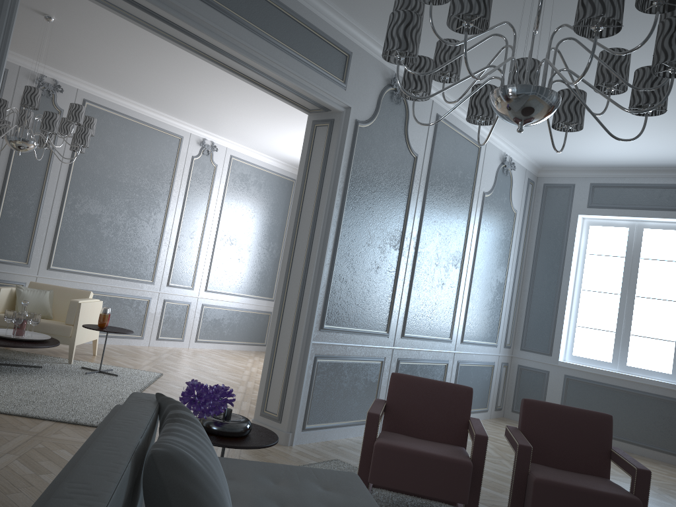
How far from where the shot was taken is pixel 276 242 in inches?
337

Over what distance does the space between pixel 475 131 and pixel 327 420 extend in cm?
291

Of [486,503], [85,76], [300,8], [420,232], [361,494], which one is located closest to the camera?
[361,494]

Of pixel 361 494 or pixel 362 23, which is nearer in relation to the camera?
pixel 361 494

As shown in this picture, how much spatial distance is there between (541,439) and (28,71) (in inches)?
222

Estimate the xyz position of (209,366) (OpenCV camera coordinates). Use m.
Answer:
(-1.39, 1.33, 6.35)

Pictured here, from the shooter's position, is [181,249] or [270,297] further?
[270,297]

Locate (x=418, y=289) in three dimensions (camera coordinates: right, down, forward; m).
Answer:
(0.65, 0.38, 4.76)

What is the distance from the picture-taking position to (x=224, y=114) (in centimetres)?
649

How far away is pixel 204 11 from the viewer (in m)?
2.97

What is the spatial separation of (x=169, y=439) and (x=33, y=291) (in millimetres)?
5036

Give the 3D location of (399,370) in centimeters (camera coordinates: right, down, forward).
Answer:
(49, 101, 464)

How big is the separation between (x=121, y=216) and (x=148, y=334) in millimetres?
1458

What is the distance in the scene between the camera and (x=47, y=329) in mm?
5071

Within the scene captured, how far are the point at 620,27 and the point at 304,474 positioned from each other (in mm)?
1666

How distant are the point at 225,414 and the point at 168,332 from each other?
17.2ft

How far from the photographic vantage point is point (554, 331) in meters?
6.12

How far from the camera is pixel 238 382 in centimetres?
565

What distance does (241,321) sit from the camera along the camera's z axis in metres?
8.16

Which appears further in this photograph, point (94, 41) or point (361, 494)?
point (94, 41)

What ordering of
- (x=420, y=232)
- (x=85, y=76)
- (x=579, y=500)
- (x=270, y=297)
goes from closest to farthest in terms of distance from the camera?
(x=579, y=500) < (x=420, y=232) < (x=85, y=76) < (x=270, y=297)

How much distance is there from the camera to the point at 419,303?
4.79 m

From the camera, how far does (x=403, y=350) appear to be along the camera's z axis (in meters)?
4.65
